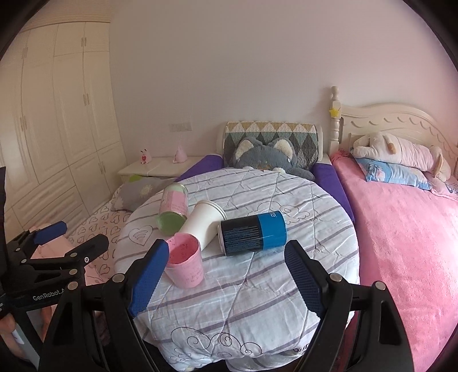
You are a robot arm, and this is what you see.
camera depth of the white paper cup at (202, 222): 31.0 cm
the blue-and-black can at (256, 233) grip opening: 6.2 cm
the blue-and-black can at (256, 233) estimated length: 11.1 cm
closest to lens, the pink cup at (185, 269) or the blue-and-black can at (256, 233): the pink cup
